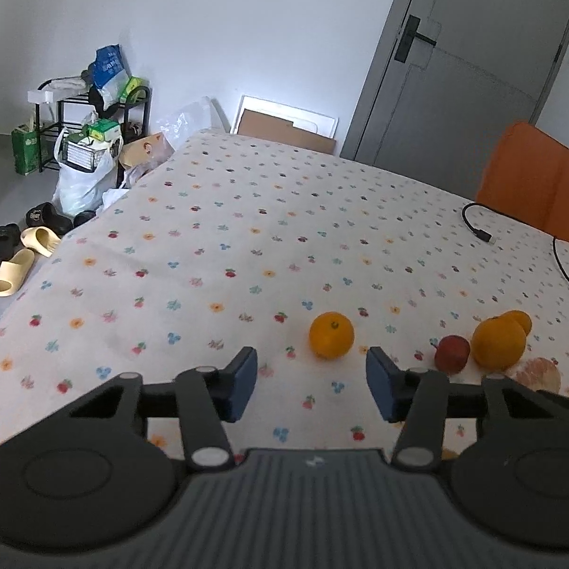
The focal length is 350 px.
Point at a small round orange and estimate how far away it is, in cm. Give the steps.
Position in the image: (331, 332)
Opposite edges: (327, 312), (335, 358)
Apparent span = sqrt((335 - 327)^2 + (358 - 312)^2) = 47 px
Real span: about 2.5 cm
Depth = focal length * real span / apparent span = 350 * 2.5 / 47 = 18.6 cm
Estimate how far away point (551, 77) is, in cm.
125.5
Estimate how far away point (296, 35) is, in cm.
129.7
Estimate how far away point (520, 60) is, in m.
1.250
